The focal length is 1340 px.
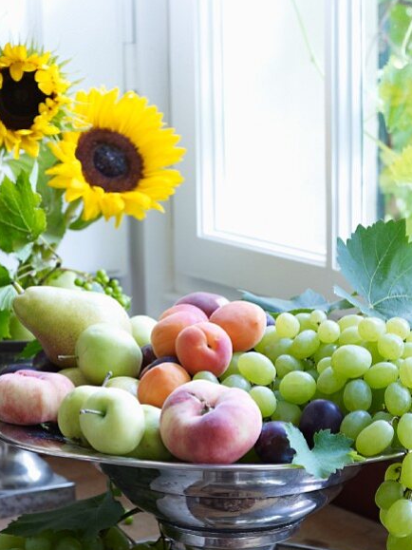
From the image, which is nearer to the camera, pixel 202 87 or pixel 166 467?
pixel 166 467

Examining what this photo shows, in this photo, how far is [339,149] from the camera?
1.50 metres

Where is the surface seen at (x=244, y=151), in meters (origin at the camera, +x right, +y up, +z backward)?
(0.05, 0.15, -1.70)

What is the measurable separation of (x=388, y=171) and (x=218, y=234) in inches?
10.7

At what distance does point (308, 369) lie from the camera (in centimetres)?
112

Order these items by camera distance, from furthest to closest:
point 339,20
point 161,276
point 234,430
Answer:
point 161,276
point 339,20
point 234,430

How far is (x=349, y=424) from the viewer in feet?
3.38

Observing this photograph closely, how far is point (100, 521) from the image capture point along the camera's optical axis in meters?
1.18

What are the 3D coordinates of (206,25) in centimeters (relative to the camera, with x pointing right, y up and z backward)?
(0, 31, -168)

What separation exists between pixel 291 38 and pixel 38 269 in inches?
17.3

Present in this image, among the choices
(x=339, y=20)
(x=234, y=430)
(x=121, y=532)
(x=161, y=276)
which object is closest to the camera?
(x=234, y=430)

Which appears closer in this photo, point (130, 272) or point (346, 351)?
point (346, 351)

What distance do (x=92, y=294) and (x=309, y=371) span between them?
22cm

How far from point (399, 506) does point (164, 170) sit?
1.65 ft

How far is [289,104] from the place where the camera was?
1.63m

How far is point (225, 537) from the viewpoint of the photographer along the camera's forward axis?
3.59 ft

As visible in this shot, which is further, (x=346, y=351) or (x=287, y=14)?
(x=287, y=14)

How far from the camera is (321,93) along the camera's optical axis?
1.59m

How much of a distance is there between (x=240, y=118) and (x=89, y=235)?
24 centimetres

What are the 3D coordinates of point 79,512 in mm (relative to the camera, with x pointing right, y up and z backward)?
(-114, -214, -1195)

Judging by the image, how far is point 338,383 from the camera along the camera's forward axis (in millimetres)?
1061

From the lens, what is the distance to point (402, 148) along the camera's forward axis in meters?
1.50

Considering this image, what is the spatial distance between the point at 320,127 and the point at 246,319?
535mm
